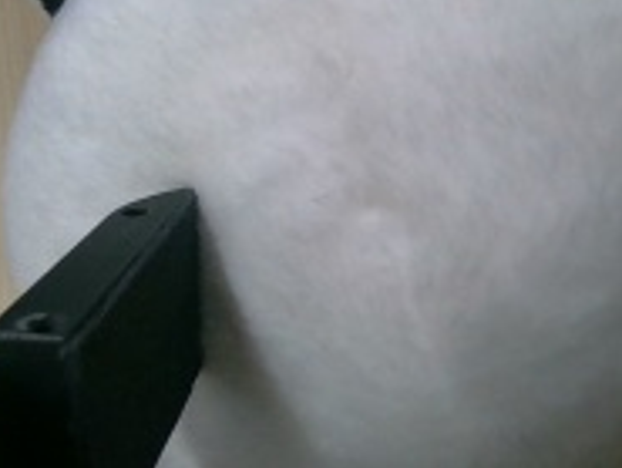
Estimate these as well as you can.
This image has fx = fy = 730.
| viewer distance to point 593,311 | 97 mm |
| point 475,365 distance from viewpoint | 97 mm |
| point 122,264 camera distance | 75 mm |
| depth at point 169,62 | 103 mm |
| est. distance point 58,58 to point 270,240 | 44 mm |
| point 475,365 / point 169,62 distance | 59 mm |
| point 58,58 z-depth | 112 mm |
